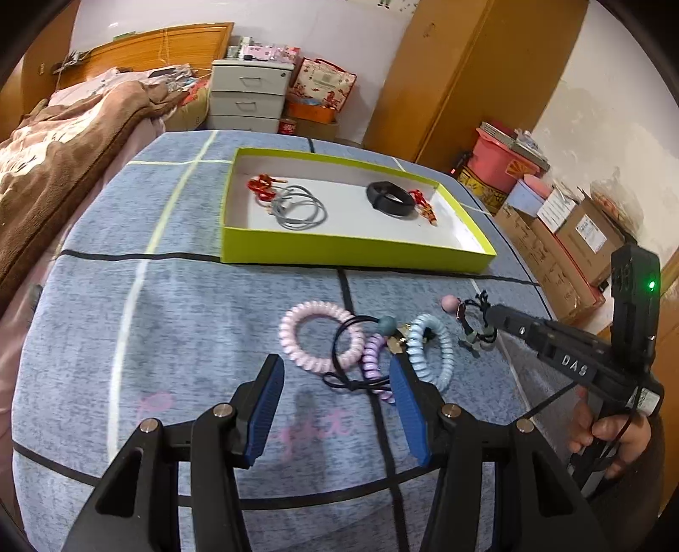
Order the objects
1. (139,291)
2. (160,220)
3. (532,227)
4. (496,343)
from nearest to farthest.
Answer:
(139,291) < (160,220) < (496,343) < (532,227)

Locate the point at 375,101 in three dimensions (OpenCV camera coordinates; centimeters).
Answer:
(27.6, -131.9, 143.4)

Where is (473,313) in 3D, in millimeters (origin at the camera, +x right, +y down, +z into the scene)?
(135, 20, 230)

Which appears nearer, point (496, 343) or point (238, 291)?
point (238, 291)

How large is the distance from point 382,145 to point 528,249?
1082mm

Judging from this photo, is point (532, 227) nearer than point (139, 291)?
No

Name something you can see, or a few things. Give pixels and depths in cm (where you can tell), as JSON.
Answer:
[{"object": "blue coil tie", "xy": [433, 353]}, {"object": "yellow-green tray", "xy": [352, 251], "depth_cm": 19.9}, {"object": "black band", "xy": [391, 198]}, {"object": "pink bucket", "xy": [501, 159], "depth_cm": 82.6}, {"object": "brown blanket", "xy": [64, 140]}, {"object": "purple coil tie", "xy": [374, 365]}]

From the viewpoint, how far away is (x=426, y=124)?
918mm

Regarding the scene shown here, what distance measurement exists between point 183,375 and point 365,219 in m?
0.220

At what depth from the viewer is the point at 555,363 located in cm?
12.0

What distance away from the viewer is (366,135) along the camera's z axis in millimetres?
1594

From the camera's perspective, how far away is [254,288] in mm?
176

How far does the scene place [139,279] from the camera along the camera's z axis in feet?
0.487

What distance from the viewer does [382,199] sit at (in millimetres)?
273

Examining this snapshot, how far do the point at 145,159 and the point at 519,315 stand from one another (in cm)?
44.6

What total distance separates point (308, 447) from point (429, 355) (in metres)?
0.111

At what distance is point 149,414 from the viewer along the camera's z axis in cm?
10.4

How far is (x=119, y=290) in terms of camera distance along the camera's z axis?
136 millimetres
